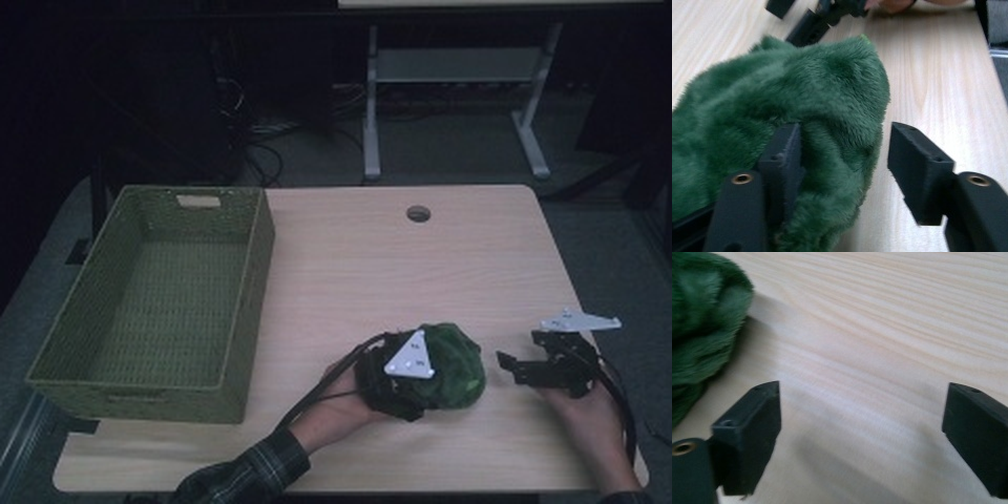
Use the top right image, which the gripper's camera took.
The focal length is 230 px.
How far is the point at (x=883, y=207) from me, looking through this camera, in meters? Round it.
0.15
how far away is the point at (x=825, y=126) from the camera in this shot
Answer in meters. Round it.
0.11
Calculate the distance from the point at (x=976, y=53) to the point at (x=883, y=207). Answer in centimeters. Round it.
18
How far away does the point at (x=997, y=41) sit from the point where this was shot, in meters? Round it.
1.34
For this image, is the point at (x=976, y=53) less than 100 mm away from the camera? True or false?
false
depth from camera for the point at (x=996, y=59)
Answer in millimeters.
1262
